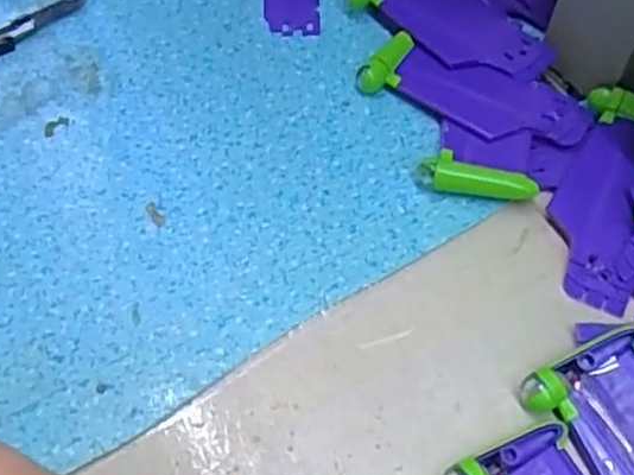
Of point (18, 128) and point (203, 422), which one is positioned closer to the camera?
point (203, 422)

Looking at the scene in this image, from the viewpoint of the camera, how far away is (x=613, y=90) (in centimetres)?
30.4

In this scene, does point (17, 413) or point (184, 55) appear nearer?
point (17, 413)

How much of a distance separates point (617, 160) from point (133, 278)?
18.9 cm

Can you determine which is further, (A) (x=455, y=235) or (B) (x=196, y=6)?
(B) (x=196, y=6)

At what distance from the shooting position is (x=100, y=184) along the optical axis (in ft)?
0.97

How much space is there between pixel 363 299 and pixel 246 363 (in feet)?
0.16

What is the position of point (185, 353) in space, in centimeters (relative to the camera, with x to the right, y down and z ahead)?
(-4.6, 4.0, 26.1)

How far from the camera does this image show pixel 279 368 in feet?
0.85

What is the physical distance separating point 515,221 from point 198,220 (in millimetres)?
121

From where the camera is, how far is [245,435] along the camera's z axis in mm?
248

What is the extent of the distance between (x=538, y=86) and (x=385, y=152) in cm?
7.0

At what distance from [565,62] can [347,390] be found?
0.571ft

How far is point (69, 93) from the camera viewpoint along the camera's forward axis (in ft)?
1.05

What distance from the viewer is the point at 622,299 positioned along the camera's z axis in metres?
0.27

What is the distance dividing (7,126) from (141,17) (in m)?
0.08

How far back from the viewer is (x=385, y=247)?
28.3 cm

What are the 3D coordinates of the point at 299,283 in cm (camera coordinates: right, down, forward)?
(-0.7, 1.6, 27.5)

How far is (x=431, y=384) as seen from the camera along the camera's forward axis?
0.847ft

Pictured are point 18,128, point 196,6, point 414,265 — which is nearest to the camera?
point 414,265

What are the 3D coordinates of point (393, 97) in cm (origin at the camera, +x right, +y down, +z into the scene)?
(3.2, -5.9, 31.9)

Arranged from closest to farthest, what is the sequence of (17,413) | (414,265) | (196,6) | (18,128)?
(17,413) < (414,265) < (18,128) < (196,6)

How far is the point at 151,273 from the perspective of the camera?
27.7 centimetres
